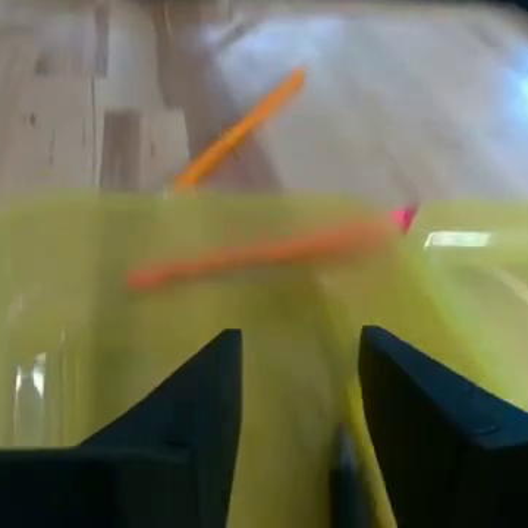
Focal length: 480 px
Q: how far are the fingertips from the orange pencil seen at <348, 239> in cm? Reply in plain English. Distance from the fingertips to the orange pencil seen at <348, 239>: 11.3 cm.
